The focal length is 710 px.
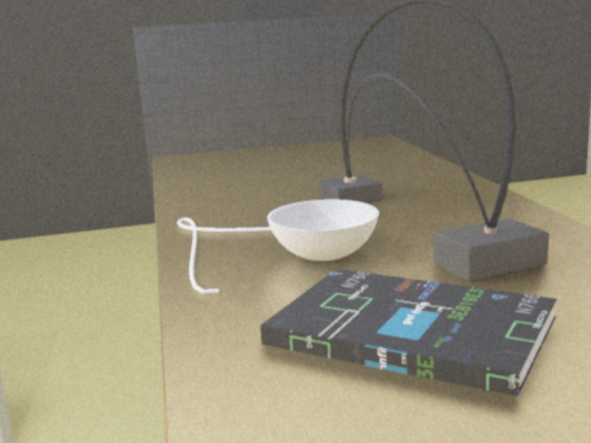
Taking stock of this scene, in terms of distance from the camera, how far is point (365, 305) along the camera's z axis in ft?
2.25

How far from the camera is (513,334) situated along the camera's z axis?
0.61 meters

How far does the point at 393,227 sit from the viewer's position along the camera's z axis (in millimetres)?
990

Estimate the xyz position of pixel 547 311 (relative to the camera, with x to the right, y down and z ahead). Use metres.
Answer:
(0.230, 0.083, 0.648)

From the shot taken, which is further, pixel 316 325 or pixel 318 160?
pixel 318 160

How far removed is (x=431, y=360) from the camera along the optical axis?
577 mm

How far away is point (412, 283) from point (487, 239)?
0.380 ft

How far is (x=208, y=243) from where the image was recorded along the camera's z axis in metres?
0.97

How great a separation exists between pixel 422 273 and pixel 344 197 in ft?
1.03

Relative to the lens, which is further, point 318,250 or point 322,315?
point 318,250

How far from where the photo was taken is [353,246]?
851 millimetres

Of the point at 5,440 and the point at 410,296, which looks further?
the point at 5,440

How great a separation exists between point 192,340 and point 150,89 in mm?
994

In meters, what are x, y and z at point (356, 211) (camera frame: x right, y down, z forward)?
(0.080, -0.013, 0.932)

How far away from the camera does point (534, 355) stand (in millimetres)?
606

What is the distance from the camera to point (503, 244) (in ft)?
2.57

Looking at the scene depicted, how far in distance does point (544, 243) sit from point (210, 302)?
0.38 meters
